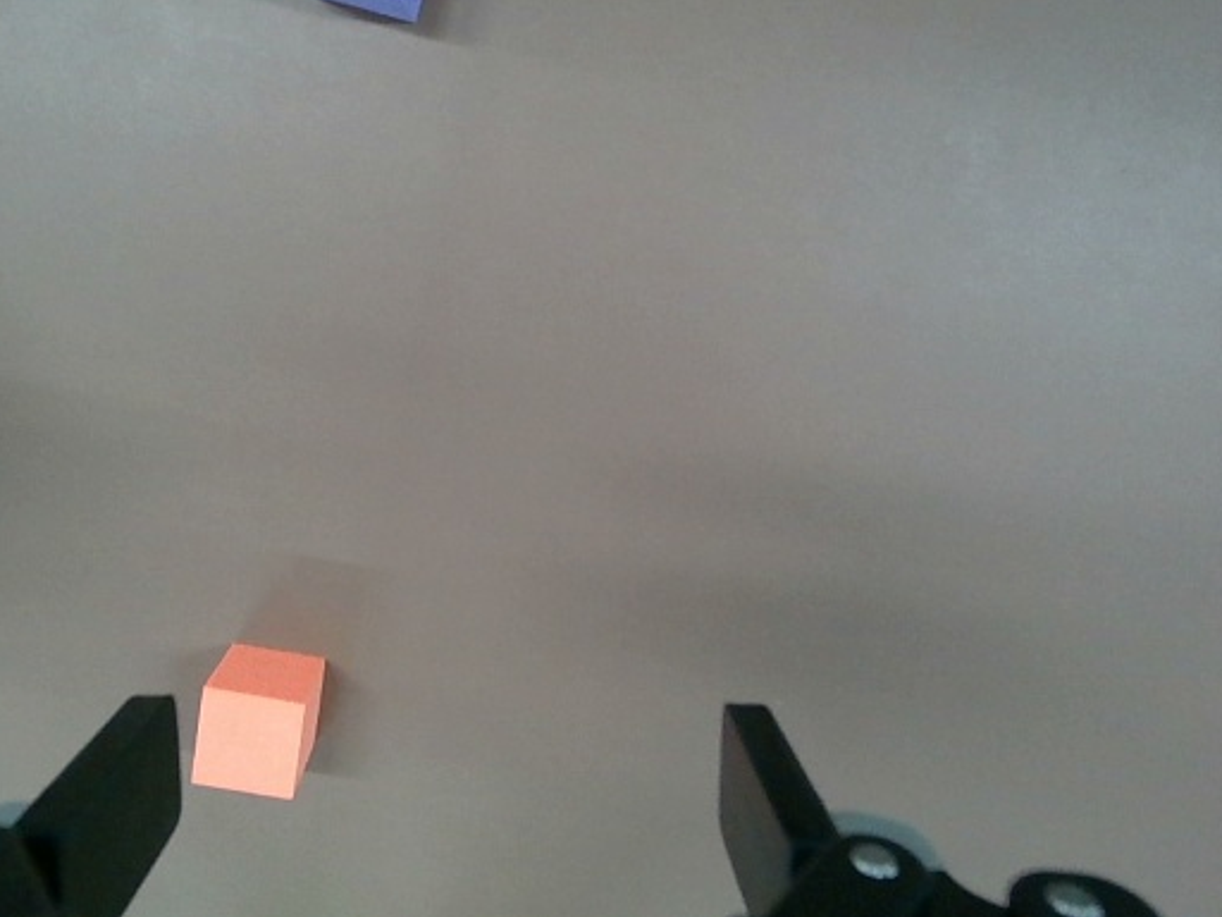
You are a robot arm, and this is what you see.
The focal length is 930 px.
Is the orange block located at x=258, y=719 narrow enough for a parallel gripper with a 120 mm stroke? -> yes
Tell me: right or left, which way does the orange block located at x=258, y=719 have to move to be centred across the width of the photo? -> right
